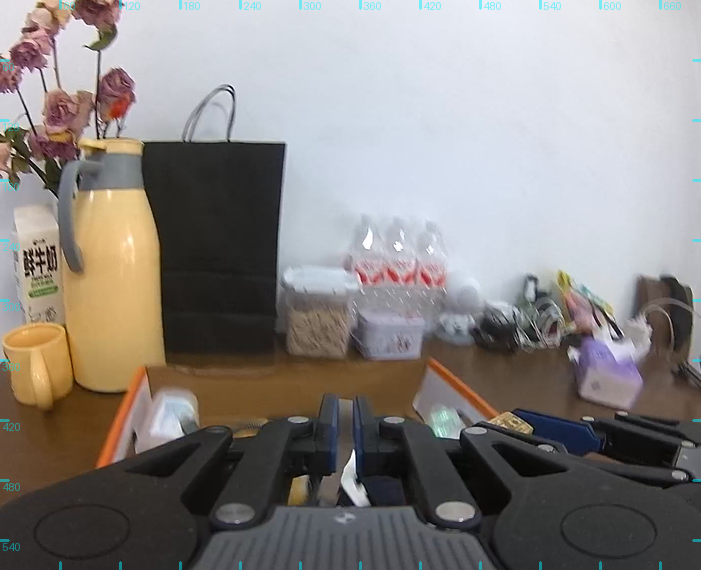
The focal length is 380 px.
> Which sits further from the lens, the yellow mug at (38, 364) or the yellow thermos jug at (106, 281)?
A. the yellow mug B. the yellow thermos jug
B. the yellow thermos jug
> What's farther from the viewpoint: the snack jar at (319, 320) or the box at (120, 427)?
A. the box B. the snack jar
B. the snack jar
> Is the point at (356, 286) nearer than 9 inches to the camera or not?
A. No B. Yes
A. No
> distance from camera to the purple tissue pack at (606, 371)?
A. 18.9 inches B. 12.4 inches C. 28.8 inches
A. 18.9 inches
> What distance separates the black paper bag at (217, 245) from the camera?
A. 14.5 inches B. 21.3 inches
B. 21.3 inches
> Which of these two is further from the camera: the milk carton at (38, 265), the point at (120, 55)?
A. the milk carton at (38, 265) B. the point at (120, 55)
B. the point at (120, 55)
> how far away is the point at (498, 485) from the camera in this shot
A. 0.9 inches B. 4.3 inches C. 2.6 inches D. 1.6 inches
C. 2.6 inches
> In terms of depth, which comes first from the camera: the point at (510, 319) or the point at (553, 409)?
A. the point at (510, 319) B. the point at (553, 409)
B. the point at (553, 409)
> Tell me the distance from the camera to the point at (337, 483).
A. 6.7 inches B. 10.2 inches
B. 10.2 inches
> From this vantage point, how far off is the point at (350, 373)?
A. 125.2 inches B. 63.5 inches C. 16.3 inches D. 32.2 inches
C. 16.3 inches
